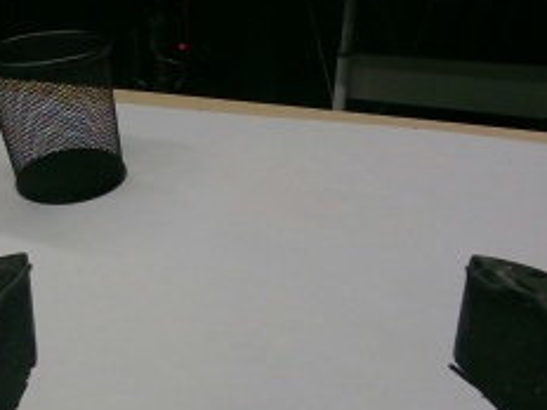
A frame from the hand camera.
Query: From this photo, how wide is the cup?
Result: Approximately 7.4 centimeters
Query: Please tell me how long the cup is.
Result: Approximately 12.4 centimeters
